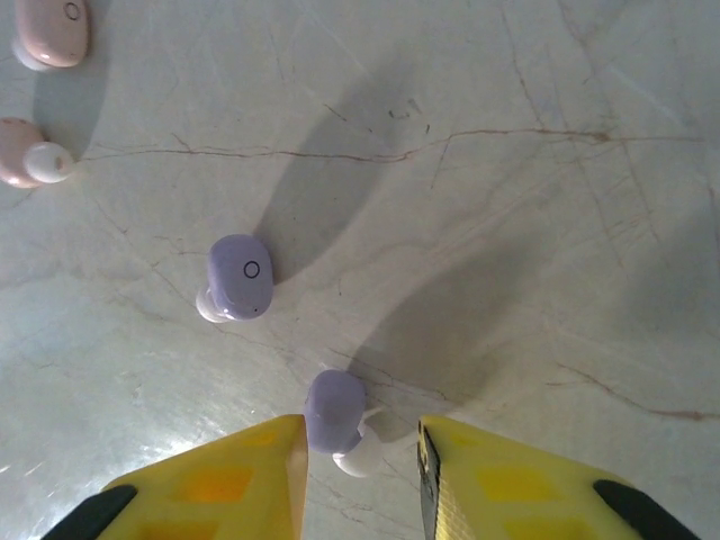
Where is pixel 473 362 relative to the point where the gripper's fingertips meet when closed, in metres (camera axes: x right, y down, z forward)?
(0.025, -0.015, 0.005)

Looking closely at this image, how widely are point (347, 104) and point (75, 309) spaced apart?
0.422 feet

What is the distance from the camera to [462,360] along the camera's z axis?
98 millimetres

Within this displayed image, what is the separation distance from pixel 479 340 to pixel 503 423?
0.020 meters

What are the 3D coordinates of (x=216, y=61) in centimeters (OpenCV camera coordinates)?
(-3.3, -5.1, 10.6)

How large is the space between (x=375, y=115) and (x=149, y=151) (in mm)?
69

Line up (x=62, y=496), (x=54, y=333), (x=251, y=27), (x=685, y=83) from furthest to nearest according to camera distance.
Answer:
1. (x=62, y=496)
2. (x=54, y=333)
3. (x=251, y=27)
4. (x=685, y=83)

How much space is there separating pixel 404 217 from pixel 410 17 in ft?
0.128

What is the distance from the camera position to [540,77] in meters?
0.078

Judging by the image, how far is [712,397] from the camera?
0.079 meters

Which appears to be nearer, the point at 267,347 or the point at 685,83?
the point at 685,83

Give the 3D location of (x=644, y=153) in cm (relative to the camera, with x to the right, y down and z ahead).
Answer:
(4.9, -2.0, 7.4)

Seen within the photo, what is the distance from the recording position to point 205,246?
0.405 feet

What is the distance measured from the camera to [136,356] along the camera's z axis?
5.92 inches

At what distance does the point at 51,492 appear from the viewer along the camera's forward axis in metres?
0.207

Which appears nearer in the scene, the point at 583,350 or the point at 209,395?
the point at 583,350

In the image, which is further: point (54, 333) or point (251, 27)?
point (54, 333)

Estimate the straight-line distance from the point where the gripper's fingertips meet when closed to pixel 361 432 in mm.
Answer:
20

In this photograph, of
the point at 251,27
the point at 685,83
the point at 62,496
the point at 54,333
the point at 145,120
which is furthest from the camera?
the point at 62,496

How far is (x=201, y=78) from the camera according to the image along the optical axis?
4.31 inches

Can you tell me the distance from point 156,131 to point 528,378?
11.3 cm

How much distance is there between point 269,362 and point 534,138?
0.087m

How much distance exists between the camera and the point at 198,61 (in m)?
0.109

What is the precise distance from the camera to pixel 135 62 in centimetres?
11.8

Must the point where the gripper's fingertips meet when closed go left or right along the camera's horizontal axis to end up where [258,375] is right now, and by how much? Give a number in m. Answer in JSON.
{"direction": "left", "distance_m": 0.029}

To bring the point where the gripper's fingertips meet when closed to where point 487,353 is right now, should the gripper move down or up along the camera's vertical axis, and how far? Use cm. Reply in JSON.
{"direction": "up", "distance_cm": 1.7}

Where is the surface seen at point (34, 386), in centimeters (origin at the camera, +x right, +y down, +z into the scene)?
(-13.7, 4.9, 18.8)
